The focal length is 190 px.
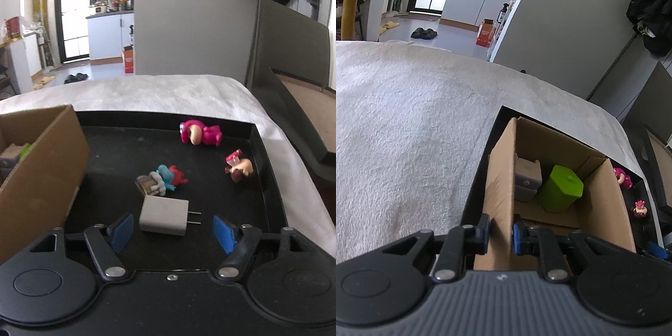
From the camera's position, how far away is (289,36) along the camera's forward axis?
461 millimetres

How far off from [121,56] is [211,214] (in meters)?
2.604

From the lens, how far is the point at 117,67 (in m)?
2.034

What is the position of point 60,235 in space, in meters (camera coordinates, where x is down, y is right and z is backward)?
(0.031, -0.050, -0.075)

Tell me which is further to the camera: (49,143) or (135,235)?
(135,235)

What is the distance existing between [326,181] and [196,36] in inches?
51.56

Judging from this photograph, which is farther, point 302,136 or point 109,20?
point 109,20

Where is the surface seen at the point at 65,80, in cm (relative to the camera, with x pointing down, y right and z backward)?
(-92.7, -108.0, -167.2)

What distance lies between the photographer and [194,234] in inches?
7.18

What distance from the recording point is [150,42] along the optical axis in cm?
116.4

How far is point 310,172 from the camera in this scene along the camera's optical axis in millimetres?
286

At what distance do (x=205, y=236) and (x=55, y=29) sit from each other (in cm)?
342.1

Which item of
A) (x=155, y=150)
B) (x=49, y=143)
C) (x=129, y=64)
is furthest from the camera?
(x=129, y=64)

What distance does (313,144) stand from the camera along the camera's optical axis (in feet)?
0.979

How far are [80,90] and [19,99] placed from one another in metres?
0.263

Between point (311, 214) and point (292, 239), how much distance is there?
0.539ft

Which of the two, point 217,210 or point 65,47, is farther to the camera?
point 65,47

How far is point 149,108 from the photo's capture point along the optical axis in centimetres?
38.1

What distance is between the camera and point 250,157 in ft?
0.898

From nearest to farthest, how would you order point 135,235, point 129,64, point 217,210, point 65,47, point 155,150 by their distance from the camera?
point 135,235 → point 217,210 → point 155,150 → point 129,64 → point 65,47

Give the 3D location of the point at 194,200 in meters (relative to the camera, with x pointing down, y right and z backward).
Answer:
(0.037, 0.030, -0.215)

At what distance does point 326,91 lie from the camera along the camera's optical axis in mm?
455

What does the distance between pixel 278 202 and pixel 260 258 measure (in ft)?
0.221
